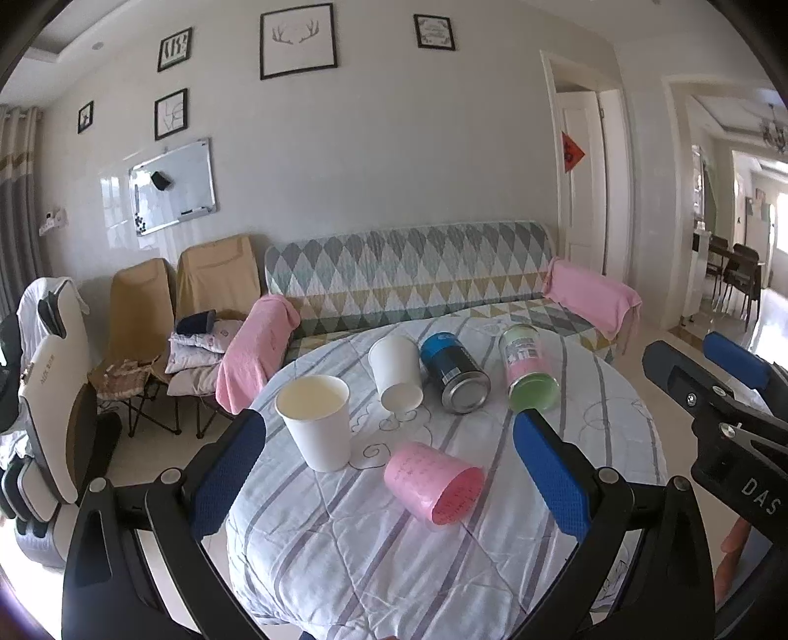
**In the camera image, which one lacks the other on its right side: the white paper cup near (x=316, y=420) or the blue can near (x=455, y=371)?**
the blue can

**Which side of the blue can near (x=455, y=371) is the inner side, facing the white paper cup near (x=316, y=420), in the image, left or right?**
left

**If a depth image from this camera shows near things brighter, would the pink cup near (x=434, y=484) appear brighter than the blue can near (x=455, y=371)?**
yes

